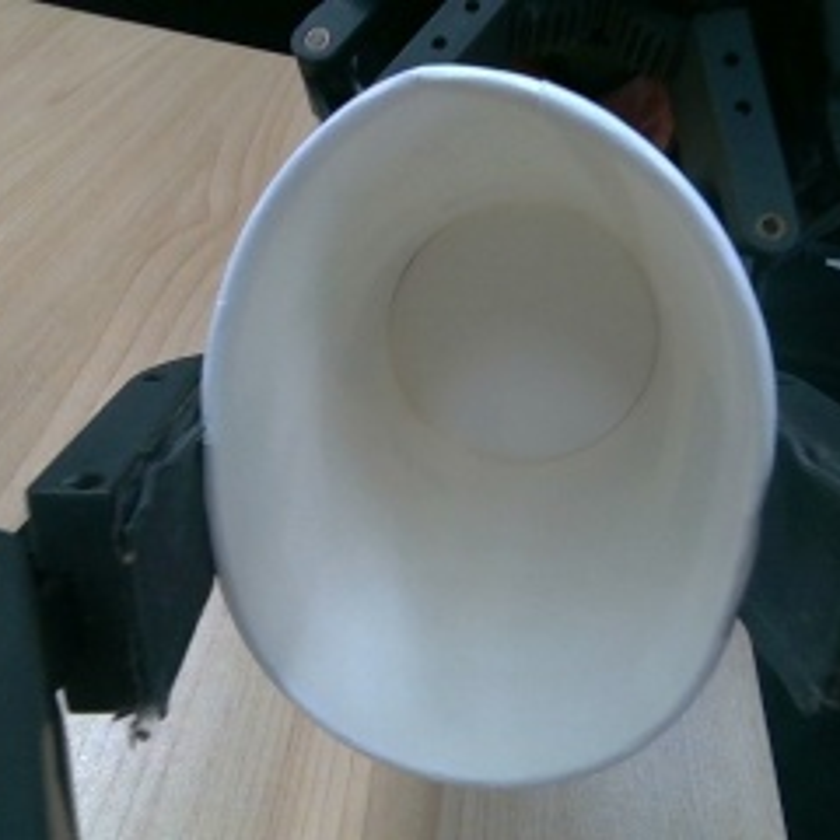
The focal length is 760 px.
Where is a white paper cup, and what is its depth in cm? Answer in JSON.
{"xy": [488, 386], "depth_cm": 13.3}
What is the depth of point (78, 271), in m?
0.300
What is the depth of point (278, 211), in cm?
8.4
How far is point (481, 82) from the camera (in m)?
0.076
